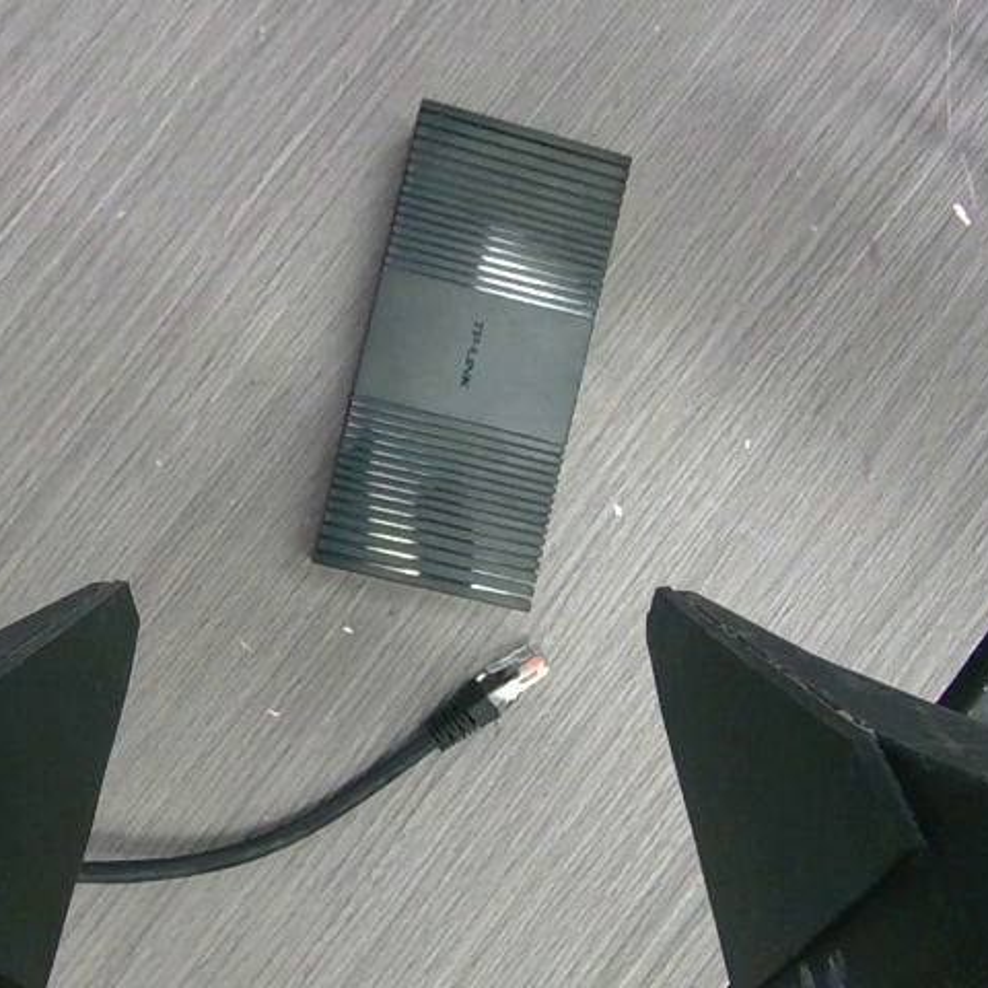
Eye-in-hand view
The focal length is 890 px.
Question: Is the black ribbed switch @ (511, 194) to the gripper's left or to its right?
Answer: right

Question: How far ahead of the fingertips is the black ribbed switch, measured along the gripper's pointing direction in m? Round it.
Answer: 0.15 m

